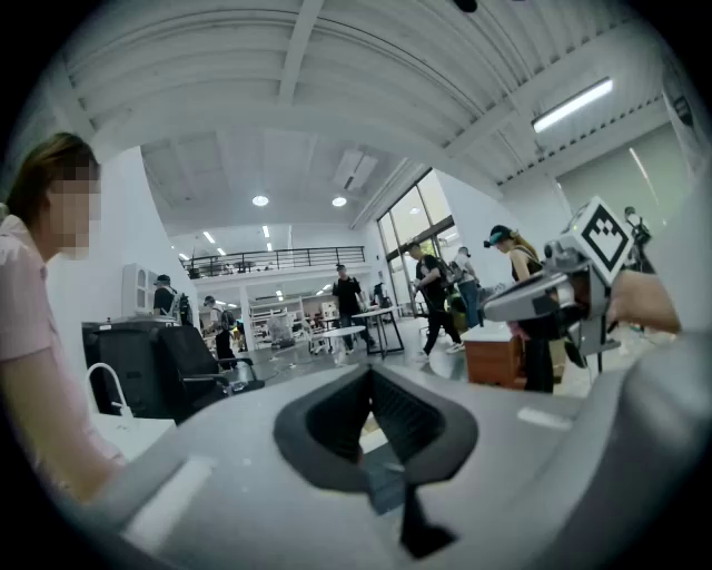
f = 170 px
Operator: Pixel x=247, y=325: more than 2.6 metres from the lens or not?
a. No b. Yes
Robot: b.
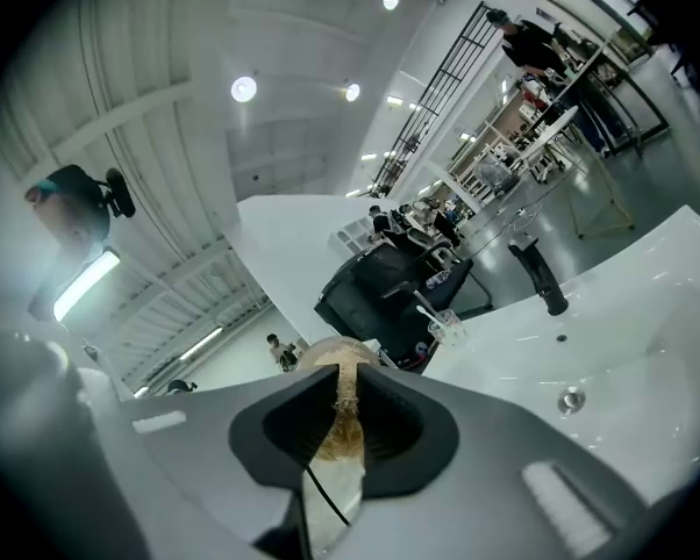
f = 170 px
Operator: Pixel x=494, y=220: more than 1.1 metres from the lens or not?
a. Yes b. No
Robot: a.
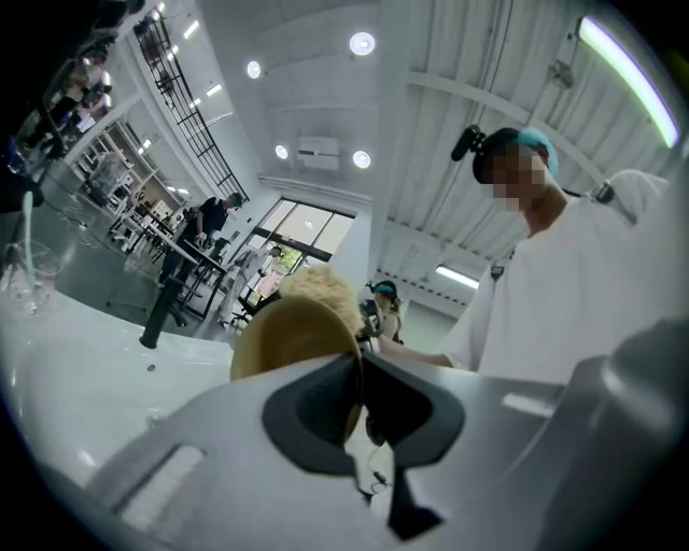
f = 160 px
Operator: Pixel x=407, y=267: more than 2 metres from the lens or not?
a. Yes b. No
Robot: a.
